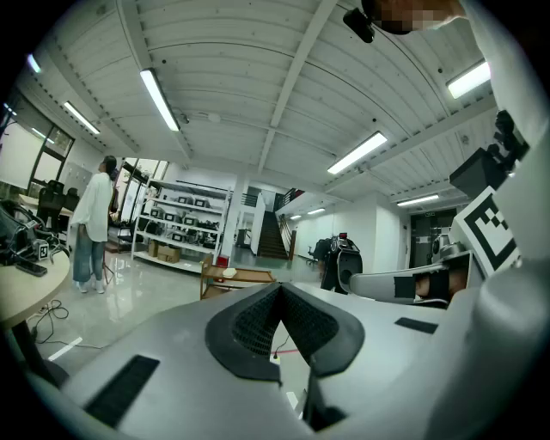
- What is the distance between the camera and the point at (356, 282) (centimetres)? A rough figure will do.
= 13
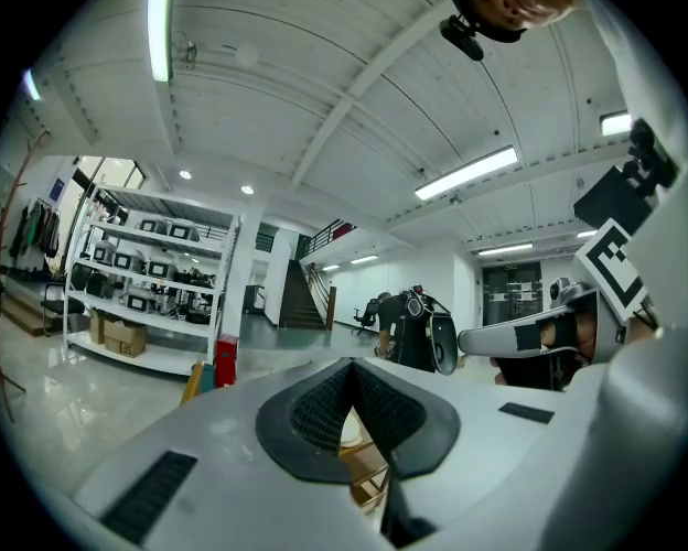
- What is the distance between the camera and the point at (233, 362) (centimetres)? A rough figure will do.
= 139
